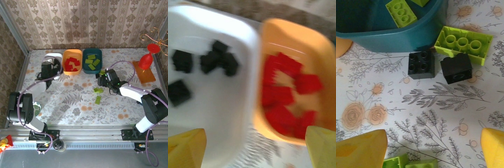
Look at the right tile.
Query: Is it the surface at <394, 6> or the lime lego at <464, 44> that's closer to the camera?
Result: lime lego at <464, 44>
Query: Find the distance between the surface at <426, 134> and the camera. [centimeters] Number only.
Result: 16.8
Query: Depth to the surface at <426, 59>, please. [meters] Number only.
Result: 0.174
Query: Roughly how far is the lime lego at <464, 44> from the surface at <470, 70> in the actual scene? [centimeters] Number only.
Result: 4.2
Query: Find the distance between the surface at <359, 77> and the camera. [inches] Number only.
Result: 9.1
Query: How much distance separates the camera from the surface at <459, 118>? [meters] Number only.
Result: 0.159
